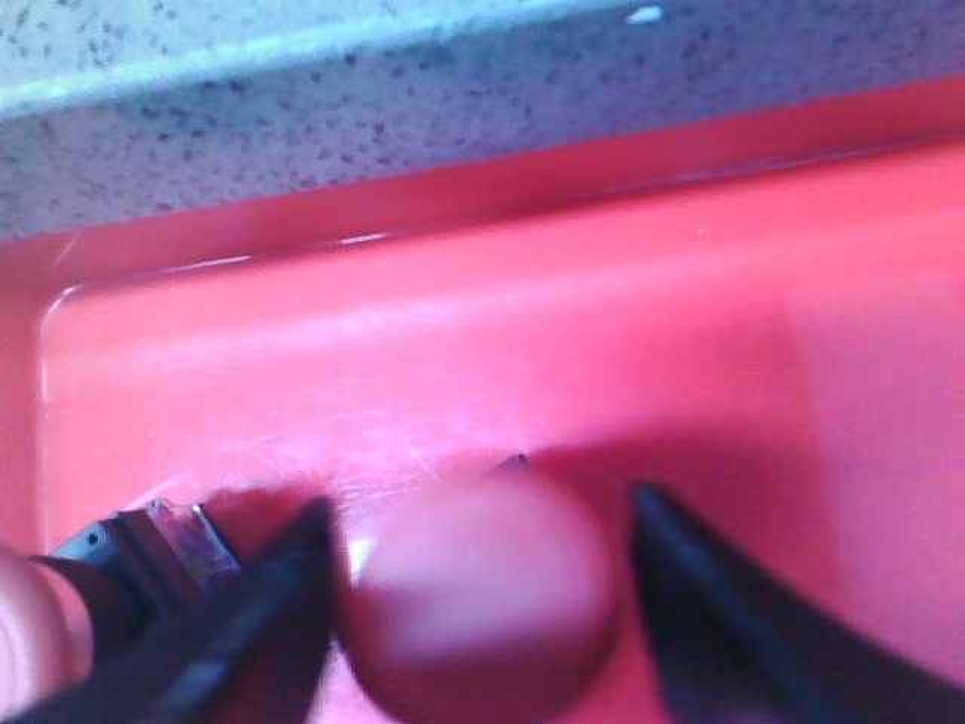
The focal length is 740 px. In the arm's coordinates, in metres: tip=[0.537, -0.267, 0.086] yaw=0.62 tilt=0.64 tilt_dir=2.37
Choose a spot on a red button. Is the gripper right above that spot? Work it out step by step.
Red button: at (480, 593)
Spot straight below the gripper: (492, 546)
Offset right in the picture: about 0.002 m
Offset up in the picture: about -0.005 m
Picture right, in the arm's axes = (cos(yaw), sin(yaw)) = (cos(0.62), sin(0.62)) = (0.814, 0.581)
Picture up, in the arm's axes = (-sin(yaw), cos(yaw)) = (-0.581, 0.814)
Move = offset right * picture right + offset up * picture up = 0.002 * (0.814, 0.581) + (-0.005) * (-0.581, 0.814) = (0.005, -0.003) m
Goal = tip + move = (0.537, -0.267) + (0.005, -0.003) = (0.542, -0.270) m
Distance to move = sqrt(0.005^2 + (-0.003)^2) = 0.006 m
Lined up (within 0.02 m)? 0.006 < 0.02, so yes
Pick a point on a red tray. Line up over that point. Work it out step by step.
Red tray: at (603, 334)
Spot straight below the gripper: (492, 546)
Offset right in the picture: about 0.022 m
Offset up in the picture: about 0.048 m
Picture right, in the arm's axes = (cos(yaw), sin(yaw)) = (cos(0.62), sin(0.62)) = (0.814, 0.581)
Picture up, in the arm's axes = (-sin(yaw), cos(yaw)) = (-0.581, 0.814)
Move = offset right * picture right + offset up * picture up = 0.022 * (0.814, 0.581) + 0.048 * (-0.581, 0.814) = (-0.010, 0.052) m
Goal = tip + move = (0.537, -0.267) + (-0.010, 0.052) = (0.527, -0.215) m
Distance to move = sqrt((-0.010)^2 + 0.052^2) = 0.053 m
Lined up to begin with (within 0.02 m)? 0.053 >= 0.02, so no
